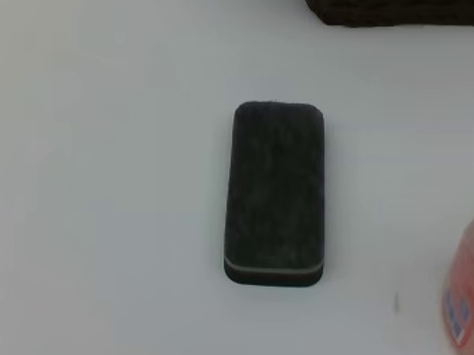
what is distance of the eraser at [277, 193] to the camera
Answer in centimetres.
44.0 centimetres
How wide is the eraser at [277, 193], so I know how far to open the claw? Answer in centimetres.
4.9 centimetres
